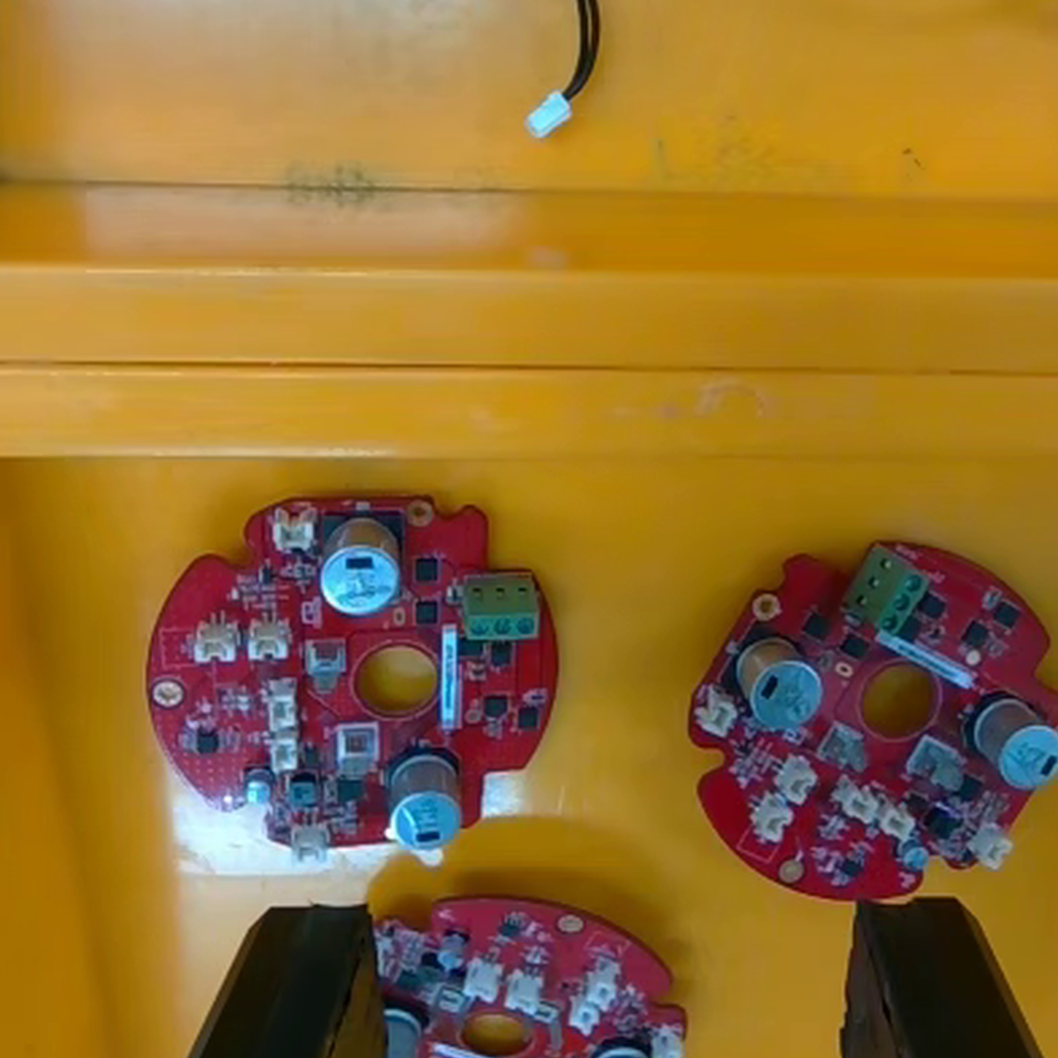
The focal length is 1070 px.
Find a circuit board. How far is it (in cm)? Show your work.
Location: (892, 716)
Opposite edges: (782, 883), (977, 569)
Apparent span = √((977 - 782)² + (883 - 569)²) = 370 px
Actual span ≈ 9.1 cm
Depth = focal length × actual span / apparent span = 1070 × 9.1 / 370 = 26.3 cm
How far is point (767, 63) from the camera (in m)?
0.213
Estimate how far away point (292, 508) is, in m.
0.225
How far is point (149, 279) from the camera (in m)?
0.156
